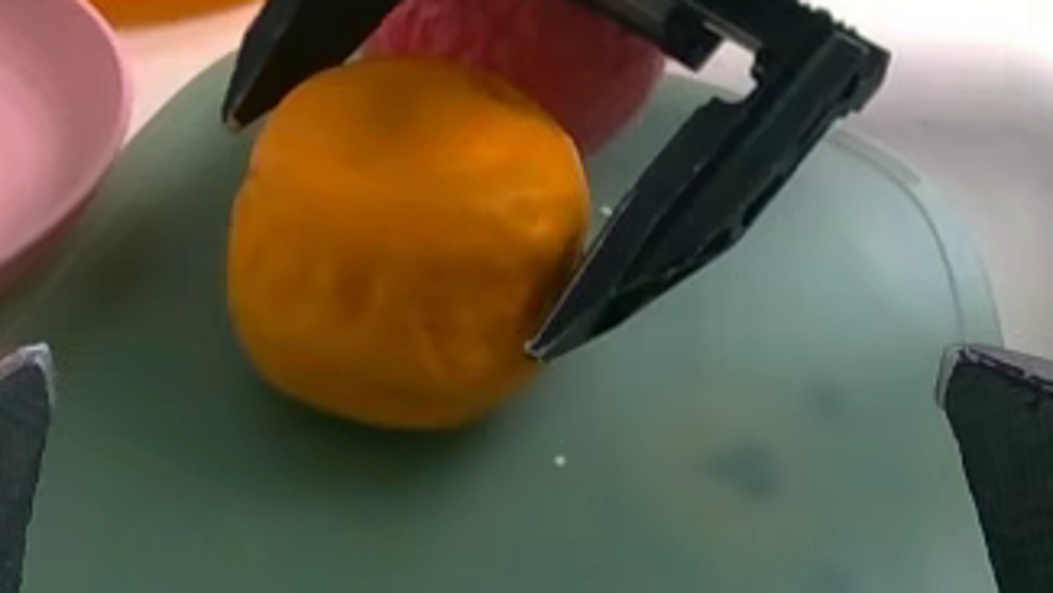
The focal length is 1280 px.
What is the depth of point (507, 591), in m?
0.217
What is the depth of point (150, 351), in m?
0.255
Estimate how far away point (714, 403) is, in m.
0.260
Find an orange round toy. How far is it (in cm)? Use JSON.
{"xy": [416, 202], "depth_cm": 21.2}
